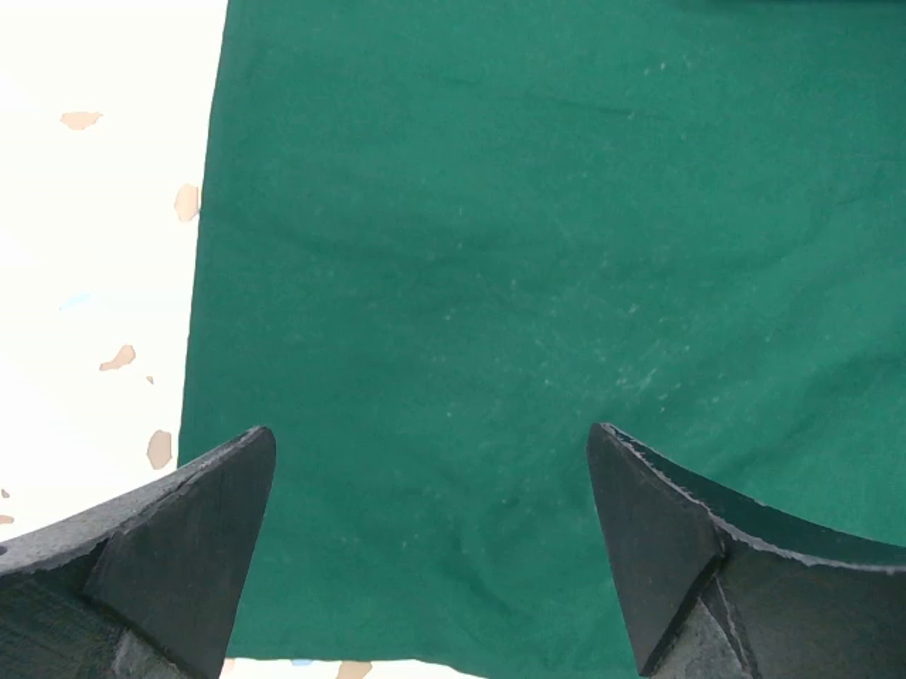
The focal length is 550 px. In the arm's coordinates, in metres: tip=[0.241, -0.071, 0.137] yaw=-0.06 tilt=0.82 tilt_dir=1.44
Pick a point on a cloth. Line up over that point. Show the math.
Cloth: at (501, 227)
Spot straight below the gripper: (422, 389)
Gap right in the image ≈ 0.038 m
Gap up in the image ≈ 0.080 m
Image right, in the arm's axes = (cos(yaw), sin(yaw)) = (cos(-0.06), sin(-0.06)) = (0.998, -0.060)
Image up, in the arm's axes = (-sin(yaw), cos(yaw)) = (0.060, 0.998)
Move = gap right × image right + gap up × image up = 0.038 × (0.998, -0.060) + 0.080 × (0.060, 0.998) = (0.043, 0.078) m
Goal = tip + move = (0.241, -0.071) + (0.043, 0.078) = (0.284, 0.007) m
Distance to move = √(0.043² + 0.078²) = 0.089 m
Lined up before the move (within 0.02 m)? 0.089 ≥ 0.02, so no
